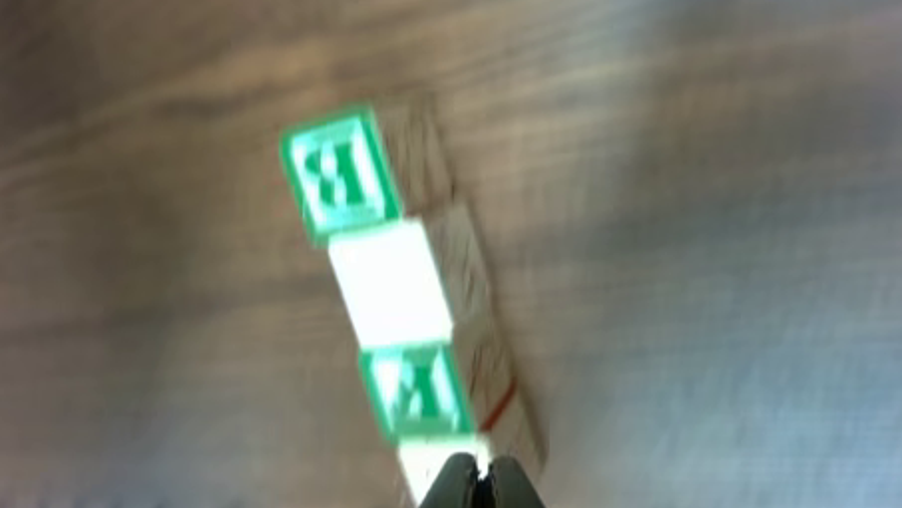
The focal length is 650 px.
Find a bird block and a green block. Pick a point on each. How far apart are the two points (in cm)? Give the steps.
Bird block: at (363, 160), depth ≈ 15.6 cm
Green block: at (413, 379), depth ≈ 17.2 cm
Offset in the image plane ≈ 5.7 cm
Depth offset = 17.2 - 15.6 = 1.6 cm
Total distance = sqrt(offset in the image plane^2 + depth offset^2) = sqrt(5.7^2 + 1.6^2) = 5.9 cm
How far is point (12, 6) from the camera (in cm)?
22.6
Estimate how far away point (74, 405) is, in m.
0.290
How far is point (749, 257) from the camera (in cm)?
16.0
